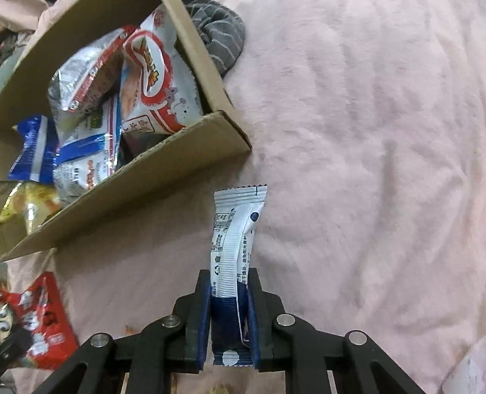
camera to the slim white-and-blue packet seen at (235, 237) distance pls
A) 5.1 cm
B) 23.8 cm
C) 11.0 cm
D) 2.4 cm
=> C
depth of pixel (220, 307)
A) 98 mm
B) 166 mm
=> A
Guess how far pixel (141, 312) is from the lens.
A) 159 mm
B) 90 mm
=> A
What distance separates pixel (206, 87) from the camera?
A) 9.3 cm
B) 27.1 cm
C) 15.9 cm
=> A
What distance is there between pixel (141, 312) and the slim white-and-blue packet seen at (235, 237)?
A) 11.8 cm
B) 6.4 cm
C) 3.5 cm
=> A
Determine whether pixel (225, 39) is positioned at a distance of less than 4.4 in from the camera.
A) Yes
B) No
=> B
